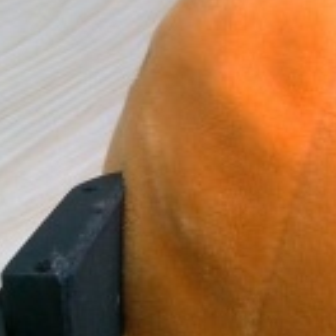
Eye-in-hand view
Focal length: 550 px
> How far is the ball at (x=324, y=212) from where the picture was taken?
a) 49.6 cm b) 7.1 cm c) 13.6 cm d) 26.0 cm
b
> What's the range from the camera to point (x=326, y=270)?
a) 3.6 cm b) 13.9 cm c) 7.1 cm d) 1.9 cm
c
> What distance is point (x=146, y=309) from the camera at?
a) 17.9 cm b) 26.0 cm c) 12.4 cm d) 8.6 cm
d
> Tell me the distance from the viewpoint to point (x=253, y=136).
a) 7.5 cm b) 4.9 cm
a
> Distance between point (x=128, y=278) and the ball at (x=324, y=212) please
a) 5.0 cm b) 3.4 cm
b
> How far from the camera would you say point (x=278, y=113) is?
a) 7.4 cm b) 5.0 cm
a
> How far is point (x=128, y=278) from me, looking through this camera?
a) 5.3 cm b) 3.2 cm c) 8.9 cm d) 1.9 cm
c
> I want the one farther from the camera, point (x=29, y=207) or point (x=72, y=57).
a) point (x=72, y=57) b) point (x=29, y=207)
a
